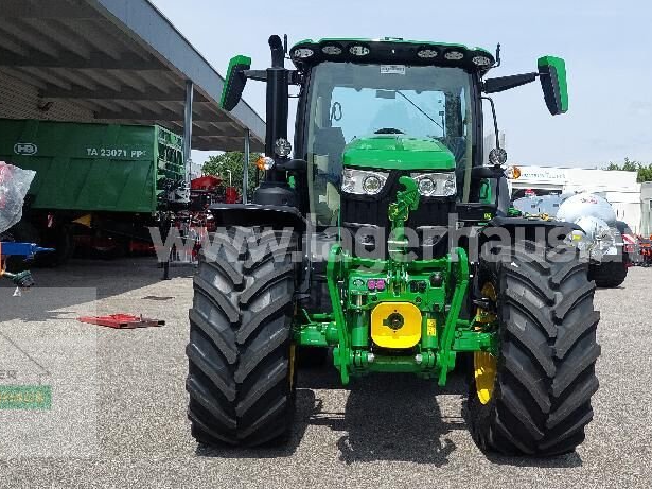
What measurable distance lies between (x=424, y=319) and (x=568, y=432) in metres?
0.96

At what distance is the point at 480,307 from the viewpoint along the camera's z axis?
4800 mm

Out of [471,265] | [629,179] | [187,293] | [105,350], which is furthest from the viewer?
[629,179]

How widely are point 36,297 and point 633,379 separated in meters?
8.19

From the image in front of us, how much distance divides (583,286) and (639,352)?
165 inches

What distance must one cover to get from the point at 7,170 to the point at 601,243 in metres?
11.5

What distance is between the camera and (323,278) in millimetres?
5098

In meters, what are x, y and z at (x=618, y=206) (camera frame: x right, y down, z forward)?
(16.36, -2.14, 43.72)

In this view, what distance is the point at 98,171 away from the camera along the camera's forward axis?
15.2m

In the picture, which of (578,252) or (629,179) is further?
(629,179)

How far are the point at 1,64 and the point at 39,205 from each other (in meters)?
4.42

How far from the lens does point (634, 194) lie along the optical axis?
1751 inches

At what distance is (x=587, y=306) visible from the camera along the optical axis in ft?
13.8

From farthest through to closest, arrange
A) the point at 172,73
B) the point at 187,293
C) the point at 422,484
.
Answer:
the point at 172,73 → the point at 187,293 → the point at 422,484

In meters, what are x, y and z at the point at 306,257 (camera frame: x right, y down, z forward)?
(-0.12, 0.08, 5.12)

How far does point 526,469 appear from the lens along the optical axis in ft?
13.7

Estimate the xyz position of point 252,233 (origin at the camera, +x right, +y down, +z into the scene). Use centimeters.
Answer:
(-42, -6, 469)

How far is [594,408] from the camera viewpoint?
554 centimetres

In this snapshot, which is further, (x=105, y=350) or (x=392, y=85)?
(x=105, y=350)

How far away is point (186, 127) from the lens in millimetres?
18085

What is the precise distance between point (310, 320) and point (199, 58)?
51.1 feet

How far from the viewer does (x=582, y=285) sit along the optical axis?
4232mm

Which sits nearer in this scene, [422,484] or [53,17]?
[422,484]
